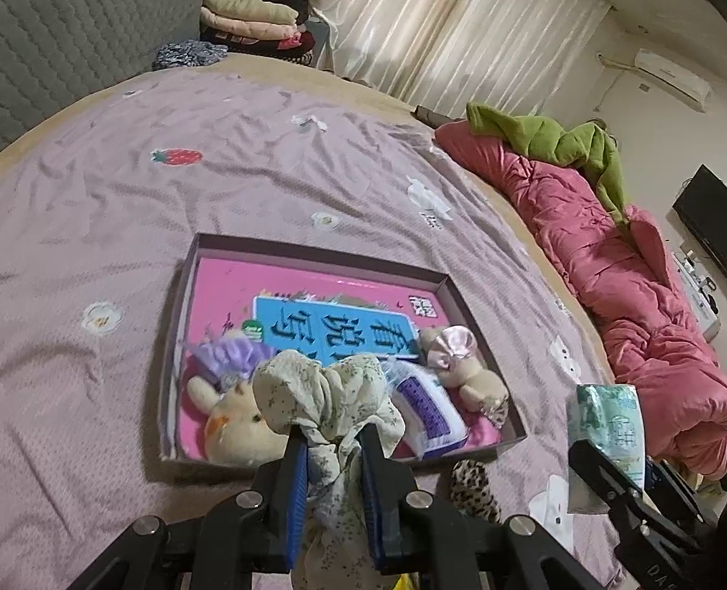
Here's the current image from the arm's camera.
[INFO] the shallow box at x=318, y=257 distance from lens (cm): 36
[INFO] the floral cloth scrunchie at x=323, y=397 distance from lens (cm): 11
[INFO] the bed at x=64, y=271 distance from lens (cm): 22
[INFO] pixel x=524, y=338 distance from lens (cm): 44
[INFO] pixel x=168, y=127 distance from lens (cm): 45
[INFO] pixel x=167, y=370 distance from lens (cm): 19
